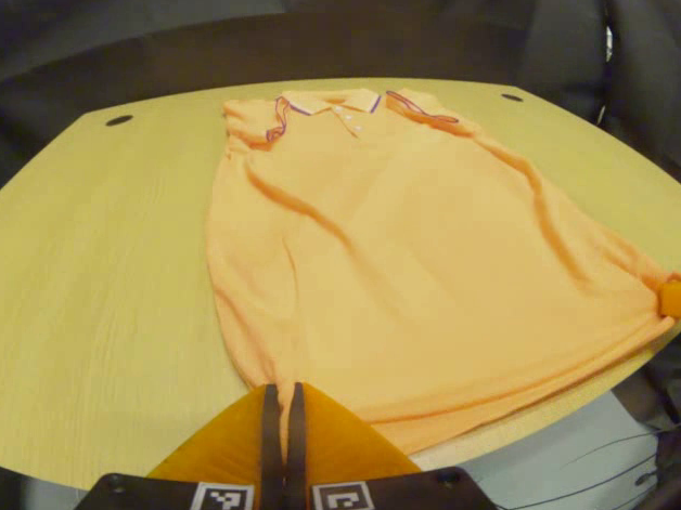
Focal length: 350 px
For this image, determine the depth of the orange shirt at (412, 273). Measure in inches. It's about 9.5 inches away.
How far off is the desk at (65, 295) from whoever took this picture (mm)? It's 208 millimeters away.
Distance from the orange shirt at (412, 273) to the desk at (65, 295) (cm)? About 26.8 centimeters, straight-line.
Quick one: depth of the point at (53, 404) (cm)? About 14.0 centimeters from the camera.
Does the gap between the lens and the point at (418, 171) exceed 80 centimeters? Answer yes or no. No
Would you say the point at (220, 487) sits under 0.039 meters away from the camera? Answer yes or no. No
